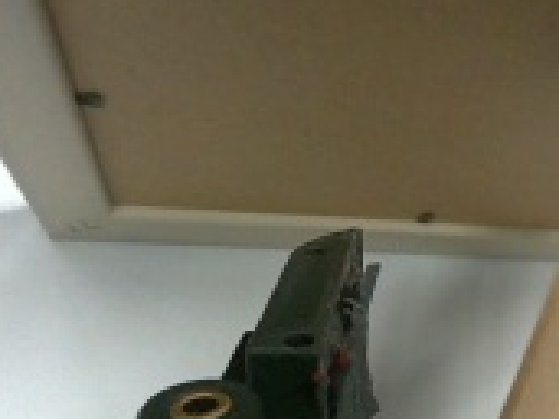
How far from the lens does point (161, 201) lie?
0.804 feet

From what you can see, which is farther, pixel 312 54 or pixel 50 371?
pixel 50 371

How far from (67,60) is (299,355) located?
0.123 meters

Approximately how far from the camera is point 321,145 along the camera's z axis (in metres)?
0.206

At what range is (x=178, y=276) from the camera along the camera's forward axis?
25.9cm

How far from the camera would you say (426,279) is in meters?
0.265

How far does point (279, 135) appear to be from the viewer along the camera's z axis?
20.2 centimetres

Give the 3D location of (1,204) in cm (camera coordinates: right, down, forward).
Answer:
(-9.7, -0.1, 27.7)

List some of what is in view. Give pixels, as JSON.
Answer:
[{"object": "strip", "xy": [550, 368]}]

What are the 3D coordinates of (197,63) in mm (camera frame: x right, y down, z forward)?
(-18, -33, 173)

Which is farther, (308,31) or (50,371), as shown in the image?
(50,371)

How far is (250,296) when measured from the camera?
25.4cm

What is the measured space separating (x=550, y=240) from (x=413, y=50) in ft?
0.422

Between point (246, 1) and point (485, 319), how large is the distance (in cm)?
15.5

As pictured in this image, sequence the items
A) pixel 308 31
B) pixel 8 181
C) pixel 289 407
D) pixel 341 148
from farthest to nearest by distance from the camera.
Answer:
pixel 8 181
pixel 341 148
pixel 308 31
pixel 289 407

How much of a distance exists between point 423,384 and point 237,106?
112 millimetres

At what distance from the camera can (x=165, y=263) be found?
26.2 centimetres

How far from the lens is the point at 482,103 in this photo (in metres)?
0.180
